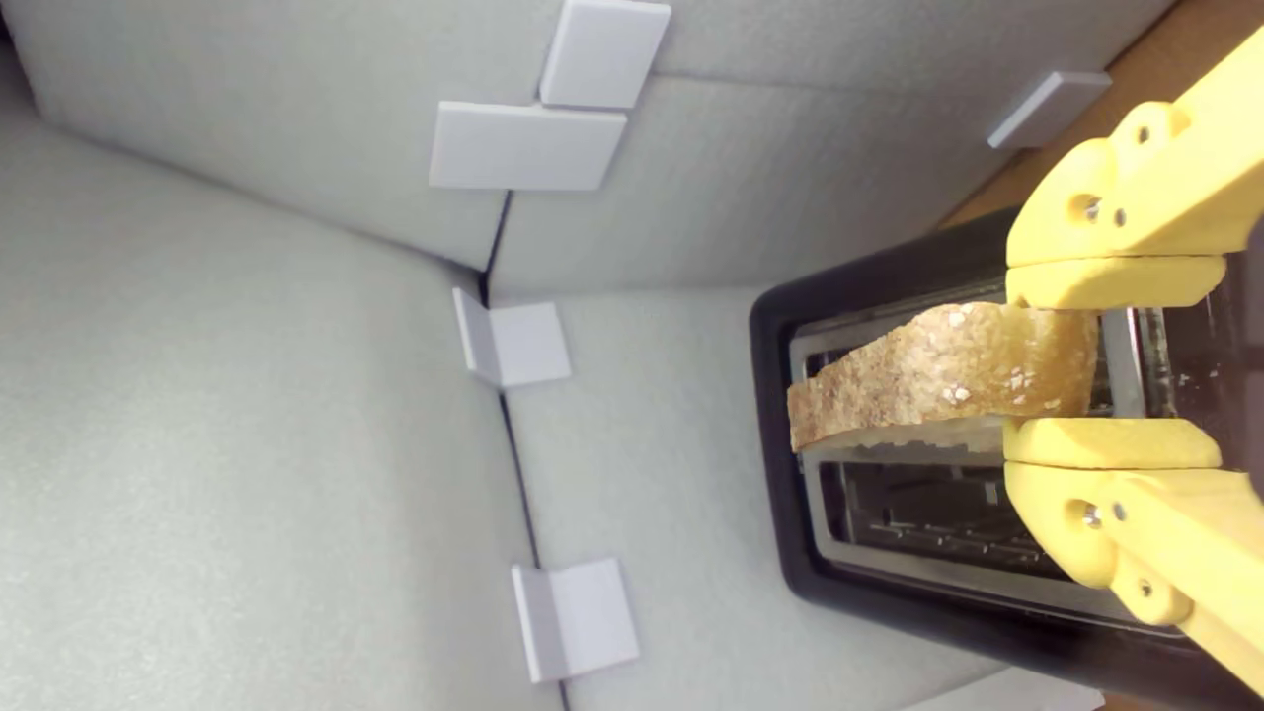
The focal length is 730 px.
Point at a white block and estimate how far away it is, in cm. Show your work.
Location: (607, 38)
Opposite edges: (551, 47), (652, 59)
Size in the image = √((652 − 551)² + (59 − 47)²) = 102 px
True size ≈ 6.6 cm
Distance from the camera = focal length × true size ÷ size in the image = 730 × 6.6 ÷ 102 = 47.2 cm
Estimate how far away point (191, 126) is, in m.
0.433
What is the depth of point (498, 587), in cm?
50.1
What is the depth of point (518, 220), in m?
0.584
